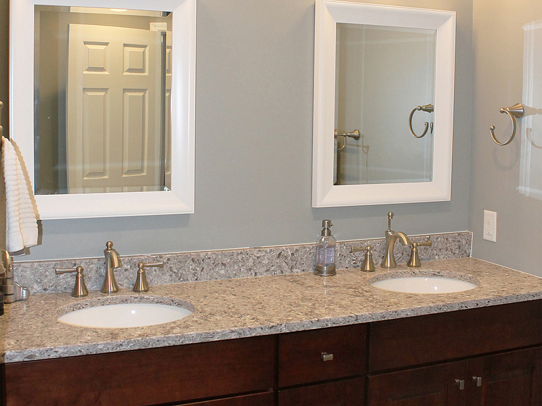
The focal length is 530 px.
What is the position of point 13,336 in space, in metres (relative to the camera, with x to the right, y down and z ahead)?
(-0.61, 0.32, 1.25)

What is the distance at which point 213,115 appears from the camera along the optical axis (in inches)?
68.4

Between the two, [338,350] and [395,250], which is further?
[395,250]

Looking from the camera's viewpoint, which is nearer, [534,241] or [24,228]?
[24,228]

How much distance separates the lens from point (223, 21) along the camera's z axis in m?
1.73

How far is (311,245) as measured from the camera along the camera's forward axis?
1.88 m

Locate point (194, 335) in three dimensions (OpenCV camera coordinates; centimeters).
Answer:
(-19, 32, 129)

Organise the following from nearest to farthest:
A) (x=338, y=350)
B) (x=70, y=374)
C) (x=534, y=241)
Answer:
1. (x=70, y=374)
2. (x=338, y=350)
3. (x=534, y=241)

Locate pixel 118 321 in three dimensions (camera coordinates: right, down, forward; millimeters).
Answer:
(-446, 347, 1545)

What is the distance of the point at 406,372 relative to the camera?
153cm

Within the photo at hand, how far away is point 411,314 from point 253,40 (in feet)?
3.30

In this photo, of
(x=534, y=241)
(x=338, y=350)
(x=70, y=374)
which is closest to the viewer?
(x=70, y=374)

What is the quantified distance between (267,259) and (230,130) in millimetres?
458

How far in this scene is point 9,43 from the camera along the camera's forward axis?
4.92 feet

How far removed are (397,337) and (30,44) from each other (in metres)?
1.34

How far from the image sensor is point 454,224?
213cm

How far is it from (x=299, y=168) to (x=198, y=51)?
521 millimetres

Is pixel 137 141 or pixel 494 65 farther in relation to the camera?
pixel 494 65

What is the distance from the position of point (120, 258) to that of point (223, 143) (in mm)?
497

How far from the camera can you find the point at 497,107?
1965 millimetres

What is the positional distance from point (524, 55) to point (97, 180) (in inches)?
58.7

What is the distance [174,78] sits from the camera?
1.66 meters

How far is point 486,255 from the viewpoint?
2055 mm
